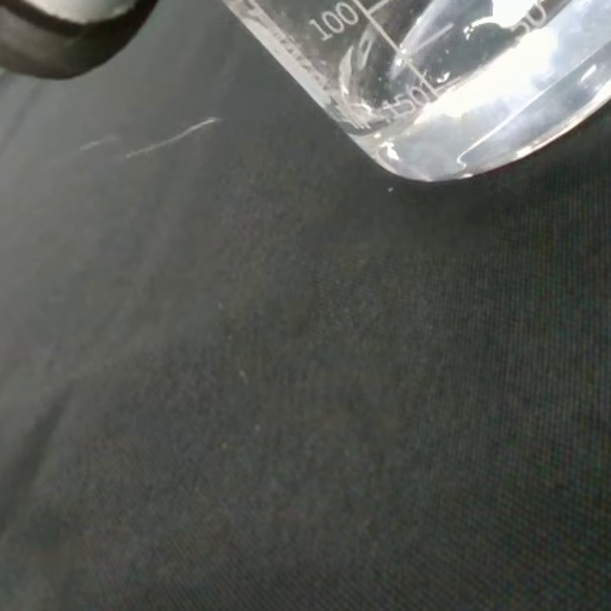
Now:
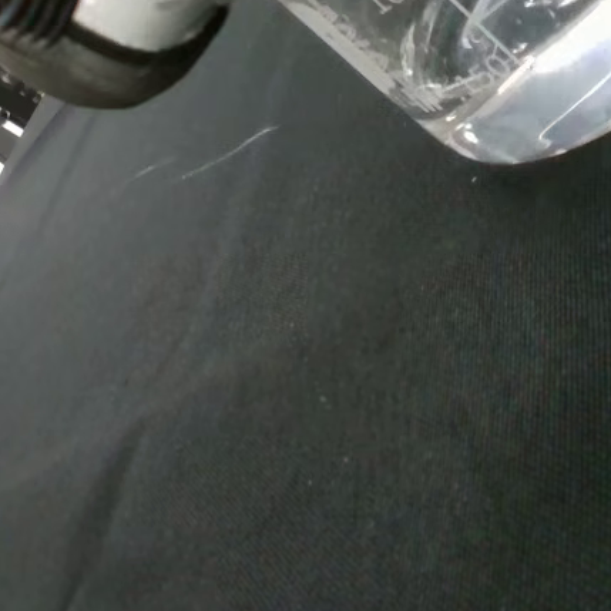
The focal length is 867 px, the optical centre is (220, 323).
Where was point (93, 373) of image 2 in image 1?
[27, 336]
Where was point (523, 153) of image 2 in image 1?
[436, 173]
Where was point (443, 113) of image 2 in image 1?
[371, 131]
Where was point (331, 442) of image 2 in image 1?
[246, 411]
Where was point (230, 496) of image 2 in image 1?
[151, 455]
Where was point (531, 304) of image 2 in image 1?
[425, 303]
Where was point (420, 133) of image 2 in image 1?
[350, 144]
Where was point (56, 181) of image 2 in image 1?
out of view
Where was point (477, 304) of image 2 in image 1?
[381, 299]
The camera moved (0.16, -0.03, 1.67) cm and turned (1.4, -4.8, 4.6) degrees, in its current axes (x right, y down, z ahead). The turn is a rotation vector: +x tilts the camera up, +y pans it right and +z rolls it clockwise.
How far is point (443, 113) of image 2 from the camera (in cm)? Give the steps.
Same point in image 1: (371, 131)
Lens distortion: small
With the camera's turn undone = (371, 131) rotated by (-1.4, 4.8, -4.6) degrees = (431, 135)
Disparity in y = 135 - 113 = 22 px
Pixels from centre = 135 - 323 = -188 px
Depth = (focal length * move down - pixels from centre * move ahead) / disparity = (867 * (-0.03) - (-188) * 1.67) / 22 = (-26.01 - (-313.96)) / 22 = 287.95 / 22 = 13.1 cm
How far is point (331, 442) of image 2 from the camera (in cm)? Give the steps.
Same point in image 1: (246, 411)
Lens distortion: small
With the camera's turn undone = (246, 411) rotated by (-1.4, 4.8, -4.6) degrees = (327, 428)
Disparity in y = 428 - 442 = -14 px
Pixels from centre = 428 - 323 = 105 px
Depth = (focal length * move down - pixels from centre * move ahead) / disparity = (867 * (-0.03) - 105 * 1.67) / (-14) = (-26.01 - 175.35) / (-14) = -201.36 / (-14) = 14.4 cm
